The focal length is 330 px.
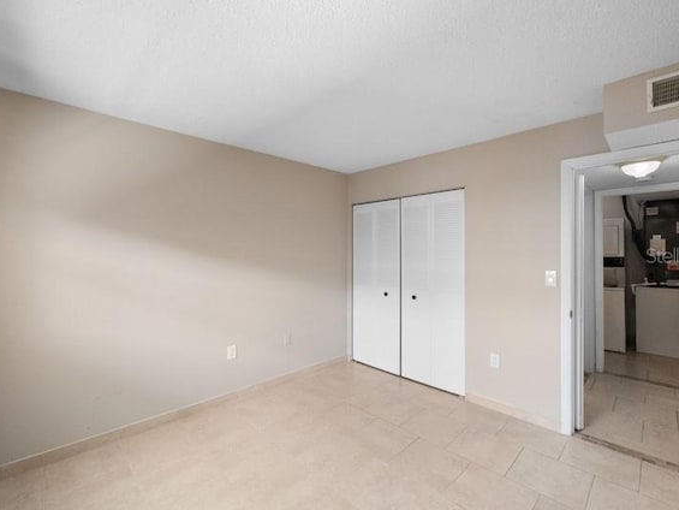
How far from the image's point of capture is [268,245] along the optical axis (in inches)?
130

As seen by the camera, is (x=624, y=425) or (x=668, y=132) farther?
(x=624, y=425)

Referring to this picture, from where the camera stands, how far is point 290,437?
2.39m

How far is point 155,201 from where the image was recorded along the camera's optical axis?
261 cm

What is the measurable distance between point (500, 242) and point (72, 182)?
10.5 ft

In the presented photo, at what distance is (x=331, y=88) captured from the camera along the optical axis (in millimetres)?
1942

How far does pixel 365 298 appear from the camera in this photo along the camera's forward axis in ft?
12.8

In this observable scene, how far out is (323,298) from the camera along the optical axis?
380 centimetres

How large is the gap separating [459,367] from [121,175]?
318 cm

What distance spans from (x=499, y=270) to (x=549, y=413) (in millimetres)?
1133

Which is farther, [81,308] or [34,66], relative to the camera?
[81,308]

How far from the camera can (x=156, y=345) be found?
262 centimetres

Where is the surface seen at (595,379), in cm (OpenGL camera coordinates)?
(268, -130, -332)

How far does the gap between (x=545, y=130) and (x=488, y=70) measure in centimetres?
106

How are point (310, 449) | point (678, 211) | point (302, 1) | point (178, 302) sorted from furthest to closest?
point (678, 211) → point (178, 302) → point (310, 449) → point (302, 1)

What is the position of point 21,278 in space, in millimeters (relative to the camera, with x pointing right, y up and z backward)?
(-1963, -145, -2107)

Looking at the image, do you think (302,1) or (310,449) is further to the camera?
(310,449)

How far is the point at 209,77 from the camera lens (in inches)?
73.3

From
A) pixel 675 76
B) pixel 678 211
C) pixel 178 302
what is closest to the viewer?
pixel 675 76

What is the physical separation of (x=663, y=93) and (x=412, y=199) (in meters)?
1.98

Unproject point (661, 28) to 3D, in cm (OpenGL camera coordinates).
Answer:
(138, 97, -135)

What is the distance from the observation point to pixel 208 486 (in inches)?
75.1

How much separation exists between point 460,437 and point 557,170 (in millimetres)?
2087
